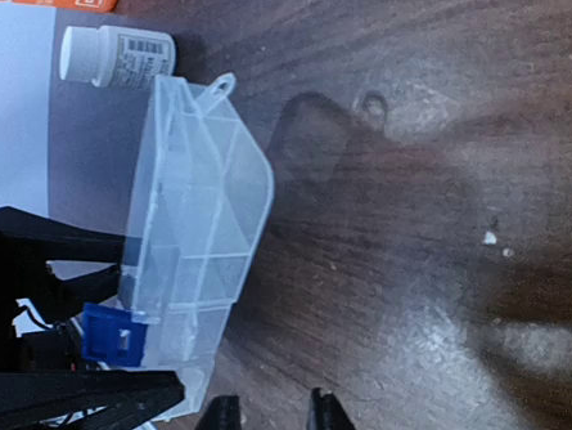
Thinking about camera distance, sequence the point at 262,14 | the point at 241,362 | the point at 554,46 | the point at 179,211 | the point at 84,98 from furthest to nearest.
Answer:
the point at 84,98 > the point at 241,362 > the point at 262,14 > the point at 179,211 > the point at 554,46

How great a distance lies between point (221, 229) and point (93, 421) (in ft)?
0.317

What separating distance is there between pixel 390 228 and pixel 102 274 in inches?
5.61

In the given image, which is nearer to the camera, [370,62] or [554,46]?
[554,46]

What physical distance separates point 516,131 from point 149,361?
0.407ft

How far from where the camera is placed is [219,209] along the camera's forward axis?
110mm

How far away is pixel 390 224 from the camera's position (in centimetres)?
12.3

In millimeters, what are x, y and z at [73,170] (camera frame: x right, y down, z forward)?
(-225, -45, 425)

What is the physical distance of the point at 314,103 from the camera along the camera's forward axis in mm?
143

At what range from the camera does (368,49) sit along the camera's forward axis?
0.123 metres

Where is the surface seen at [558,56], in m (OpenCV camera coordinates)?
(0.062, -0.034, 0.081)

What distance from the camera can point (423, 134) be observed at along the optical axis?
11.2 centimetres

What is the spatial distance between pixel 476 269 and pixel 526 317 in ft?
0.059

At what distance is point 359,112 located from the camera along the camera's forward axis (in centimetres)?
12.9

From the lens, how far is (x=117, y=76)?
8.07 inches

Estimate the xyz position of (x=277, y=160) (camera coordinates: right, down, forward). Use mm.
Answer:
(-3, -20, 160)

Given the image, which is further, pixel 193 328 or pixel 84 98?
pixel 84 98

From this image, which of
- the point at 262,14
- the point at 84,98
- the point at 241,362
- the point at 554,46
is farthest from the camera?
the point at 84,98

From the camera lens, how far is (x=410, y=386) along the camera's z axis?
11.9 centimetres

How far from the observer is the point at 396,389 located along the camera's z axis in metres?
0.123

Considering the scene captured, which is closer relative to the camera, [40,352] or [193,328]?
[193,328]

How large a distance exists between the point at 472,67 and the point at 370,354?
0.291ft

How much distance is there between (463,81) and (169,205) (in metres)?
0.082
